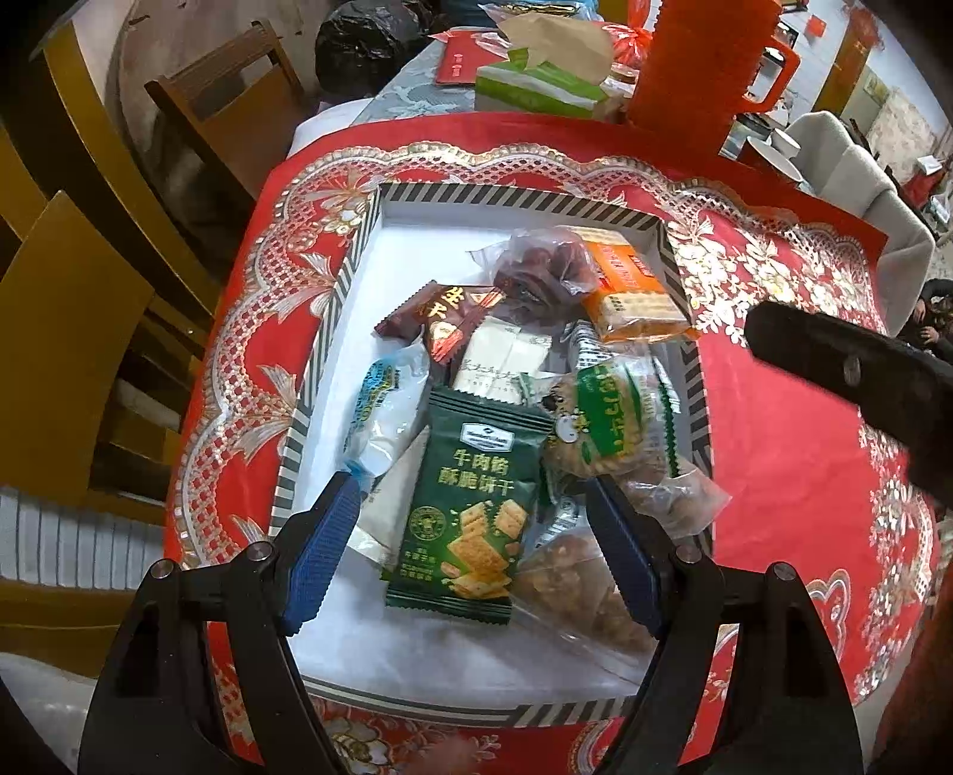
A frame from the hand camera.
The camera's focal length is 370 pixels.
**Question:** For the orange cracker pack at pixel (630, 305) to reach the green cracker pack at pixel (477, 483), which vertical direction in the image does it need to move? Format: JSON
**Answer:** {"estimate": "down"}

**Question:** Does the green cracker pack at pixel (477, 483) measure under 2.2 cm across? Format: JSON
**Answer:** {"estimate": false}

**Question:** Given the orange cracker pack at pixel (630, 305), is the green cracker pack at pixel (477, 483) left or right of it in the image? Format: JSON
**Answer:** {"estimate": "left"}

